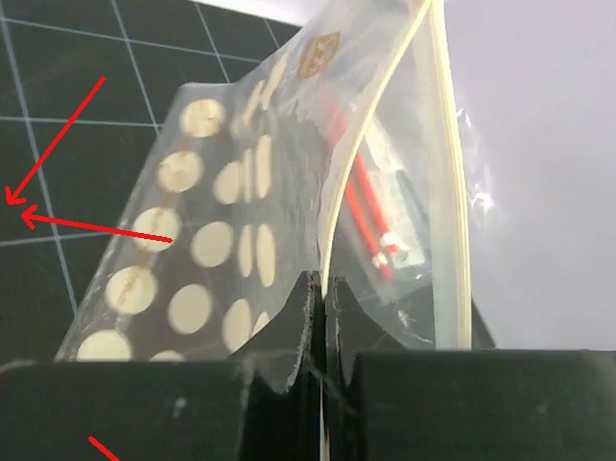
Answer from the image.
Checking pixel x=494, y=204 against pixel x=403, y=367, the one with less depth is pixel x=403, y=367.
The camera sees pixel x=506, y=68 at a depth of 58.0 cm.
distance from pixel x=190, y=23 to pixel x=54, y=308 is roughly 37.1 cm
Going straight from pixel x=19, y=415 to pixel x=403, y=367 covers 2.7 cm.
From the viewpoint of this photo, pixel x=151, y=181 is 40.9 cm away.
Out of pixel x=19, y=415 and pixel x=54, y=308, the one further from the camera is pixel x=54, y=308.
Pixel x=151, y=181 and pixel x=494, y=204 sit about 43.8 cm from each other.
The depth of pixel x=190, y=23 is 54.5 cm.
